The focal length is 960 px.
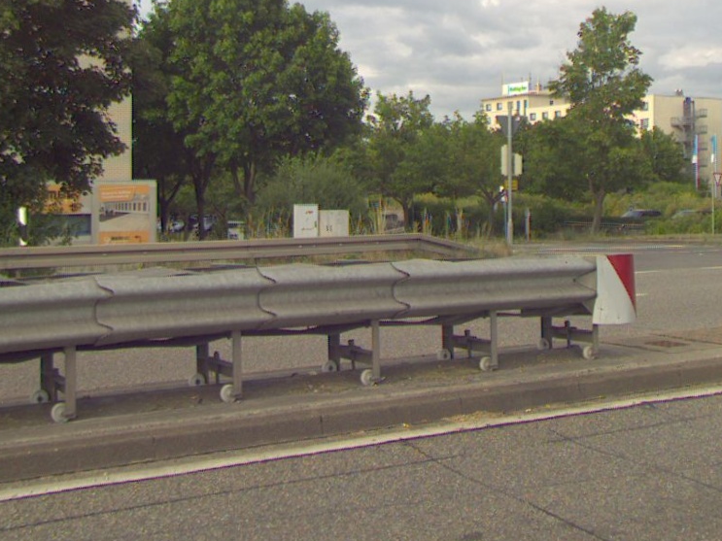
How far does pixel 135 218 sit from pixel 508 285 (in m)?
32.5

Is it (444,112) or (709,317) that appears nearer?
(709,317)

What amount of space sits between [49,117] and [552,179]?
46454 mm

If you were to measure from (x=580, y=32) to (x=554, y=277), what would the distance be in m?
51.7

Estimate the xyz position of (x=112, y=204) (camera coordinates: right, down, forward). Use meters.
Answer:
(-9.81, -2.49, 37.19)

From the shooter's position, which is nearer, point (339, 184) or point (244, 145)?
point (339, 184)

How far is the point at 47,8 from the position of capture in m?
16.2

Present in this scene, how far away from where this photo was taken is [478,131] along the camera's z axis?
221ft

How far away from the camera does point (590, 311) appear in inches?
289

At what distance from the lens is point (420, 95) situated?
75.1 metres

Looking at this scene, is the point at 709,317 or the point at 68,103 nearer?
the point at 709,317

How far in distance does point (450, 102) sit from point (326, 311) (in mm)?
60351

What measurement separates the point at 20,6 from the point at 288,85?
24.1 meters

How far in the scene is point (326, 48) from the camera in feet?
136

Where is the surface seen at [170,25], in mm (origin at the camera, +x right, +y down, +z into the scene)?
(-9136, -11246, 44639)

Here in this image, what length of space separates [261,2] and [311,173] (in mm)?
9852

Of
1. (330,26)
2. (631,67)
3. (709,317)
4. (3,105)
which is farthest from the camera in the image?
(631,67)

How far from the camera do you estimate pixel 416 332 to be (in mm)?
9480

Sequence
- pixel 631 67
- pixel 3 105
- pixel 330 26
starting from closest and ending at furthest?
pixel 3 105 < pixel 330 26 < pixel 631 67

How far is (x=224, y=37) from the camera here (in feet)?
131

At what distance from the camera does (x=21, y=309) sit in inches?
198

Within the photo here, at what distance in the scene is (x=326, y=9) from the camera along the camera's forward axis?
44.0 metres

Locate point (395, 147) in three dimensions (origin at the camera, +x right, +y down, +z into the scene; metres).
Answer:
(2.57, -9.17, 73.30)
